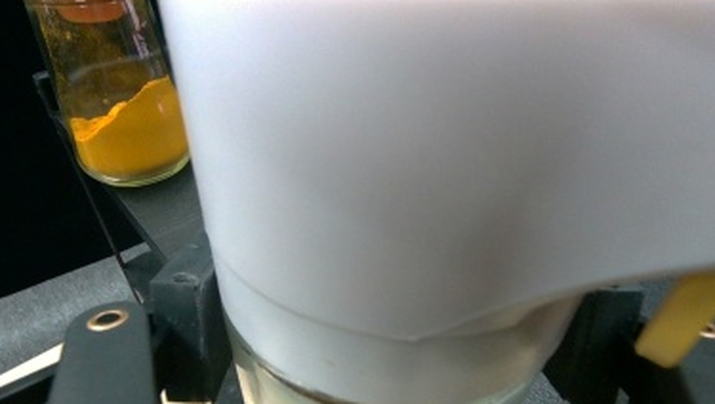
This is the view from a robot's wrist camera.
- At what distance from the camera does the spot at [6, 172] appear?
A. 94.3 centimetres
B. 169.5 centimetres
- A
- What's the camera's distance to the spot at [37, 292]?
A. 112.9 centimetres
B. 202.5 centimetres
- A
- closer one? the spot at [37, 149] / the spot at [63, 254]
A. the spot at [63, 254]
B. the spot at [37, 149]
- B
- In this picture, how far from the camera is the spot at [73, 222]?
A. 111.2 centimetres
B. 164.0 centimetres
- A
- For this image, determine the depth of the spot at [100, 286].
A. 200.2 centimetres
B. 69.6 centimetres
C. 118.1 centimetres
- C
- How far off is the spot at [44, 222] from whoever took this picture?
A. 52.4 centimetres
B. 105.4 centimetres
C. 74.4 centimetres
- B
